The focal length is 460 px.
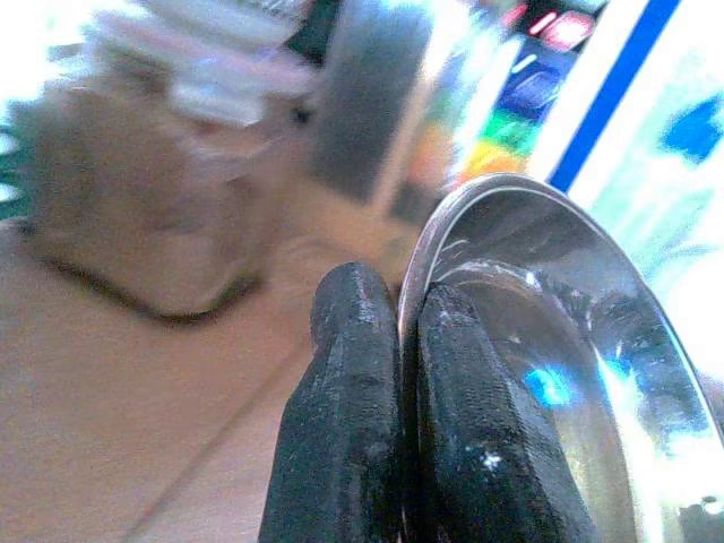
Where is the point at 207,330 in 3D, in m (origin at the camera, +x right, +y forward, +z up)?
(-0.090, 0.256, -0.032)

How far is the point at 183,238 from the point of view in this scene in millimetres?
219

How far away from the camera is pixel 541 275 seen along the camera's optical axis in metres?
0.180

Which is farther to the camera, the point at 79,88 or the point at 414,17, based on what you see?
the point at 414,17

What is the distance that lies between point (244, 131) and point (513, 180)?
0.126 metres

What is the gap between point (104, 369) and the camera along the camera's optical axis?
8.38 inches

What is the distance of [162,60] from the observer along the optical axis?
191mm

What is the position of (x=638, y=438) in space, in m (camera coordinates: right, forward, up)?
(0.109, 0.183, -0.066)

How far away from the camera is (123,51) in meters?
0.194

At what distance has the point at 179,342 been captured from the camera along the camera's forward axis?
243 mm

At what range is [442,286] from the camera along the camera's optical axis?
9.0 cm

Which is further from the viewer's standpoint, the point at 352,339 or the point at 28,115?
the point at 28,115

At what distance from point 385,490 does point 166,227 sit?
0.649 feet

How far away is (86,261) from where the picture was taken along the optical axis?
0.795 ft

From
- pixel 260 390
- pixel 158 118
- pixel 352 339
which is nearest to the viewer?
pixel 352 339

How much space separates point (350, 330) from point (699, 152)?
0.278 metres

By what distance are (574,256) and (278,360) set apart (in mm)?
163

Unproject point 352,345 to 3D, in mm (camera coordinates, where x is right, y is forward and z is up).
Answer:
(-2, 68, -11)

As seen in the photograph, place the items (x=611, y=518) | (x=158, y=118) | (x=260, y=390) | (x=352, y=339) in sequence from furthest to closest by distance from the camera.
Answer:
1. (x=260, y=390)
2. (x=158, y=118)
3. (x=611, y=518)
4. (x=352, y=339)

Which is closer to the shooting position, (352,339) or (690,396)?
(352,339)

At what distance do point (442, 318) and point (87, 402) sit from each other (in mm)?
185

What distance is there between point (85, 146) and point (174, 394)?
0.407 ft

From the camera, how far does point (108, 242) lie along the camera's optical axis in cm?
23.2
